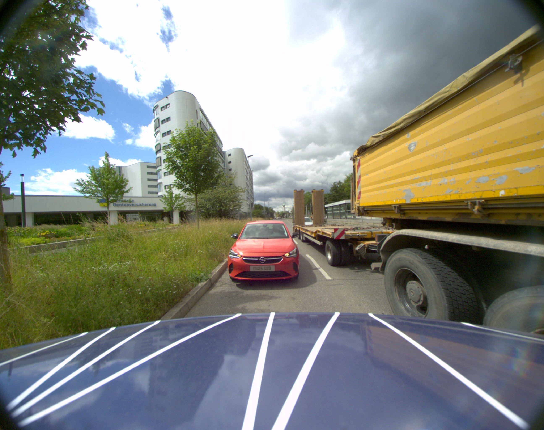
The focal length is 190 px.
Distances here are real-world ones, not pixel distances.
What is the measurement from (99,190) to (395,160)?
21.5 metres

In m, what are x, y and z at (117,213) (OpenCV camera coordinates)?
(-27.69, -0.75, 33.95)

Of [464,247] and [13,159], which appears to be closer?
[464,247]

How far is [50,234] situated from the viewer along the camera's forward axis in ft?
39.0

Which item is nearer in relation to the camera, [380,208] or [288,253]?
[380,208]

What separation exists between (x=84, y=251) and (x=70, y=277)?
2286 millimetres

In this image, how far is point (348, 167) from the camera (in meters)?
3.59

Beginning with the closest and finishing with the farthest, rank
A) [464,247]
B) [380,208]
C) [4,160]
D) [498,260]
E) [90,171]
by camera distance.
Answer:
[498,260] < [464,247] < [380,208] < [4,160] < [90,171]

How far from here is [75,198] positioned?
30.4 meters

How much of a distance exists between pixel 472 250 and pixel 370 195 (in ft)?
4.39

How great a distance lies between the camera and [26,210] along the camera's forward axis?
27.7 metres

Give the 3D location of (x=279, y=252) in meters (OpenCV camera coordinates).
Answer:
(0.14, 0.81, 4.42)

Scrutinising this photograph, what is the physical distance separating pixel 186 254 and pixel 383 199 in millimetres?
5885

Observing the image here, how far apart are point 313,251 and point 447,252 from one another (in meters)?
7.22

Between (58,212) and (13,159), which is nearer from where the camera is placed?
(13,159)

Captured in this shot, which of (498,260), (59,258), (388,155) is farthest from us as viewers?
(59,258)

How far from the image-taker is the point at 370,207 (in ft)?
9.86

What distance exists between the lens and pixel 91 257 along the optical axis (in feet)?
19.0

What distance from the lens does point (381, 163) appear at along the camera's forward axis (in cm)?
265

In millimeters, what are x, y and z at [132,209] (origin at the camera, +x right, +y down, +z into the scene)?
(-25230, -1429, 34168)

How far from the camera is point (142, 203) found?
115 ft

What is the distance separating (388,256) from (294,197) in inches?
461

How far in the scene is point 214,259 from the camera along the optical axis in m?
5.97
